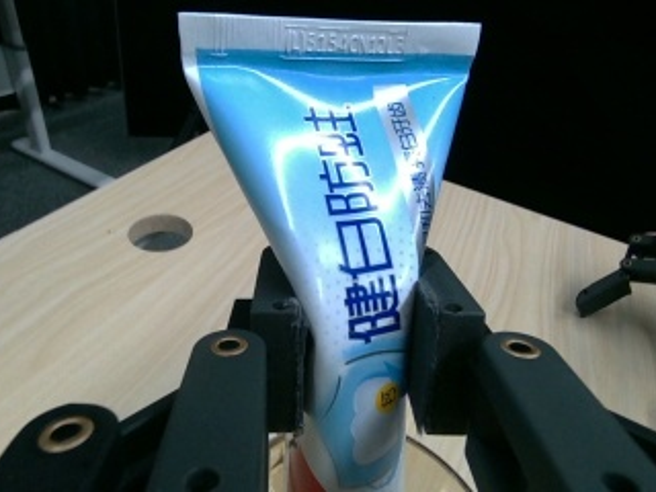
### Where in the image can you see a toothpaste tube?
column 335, row 206

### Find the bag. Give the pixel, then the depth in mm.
No bag in view

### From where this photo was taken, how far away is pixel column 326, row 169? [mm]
86

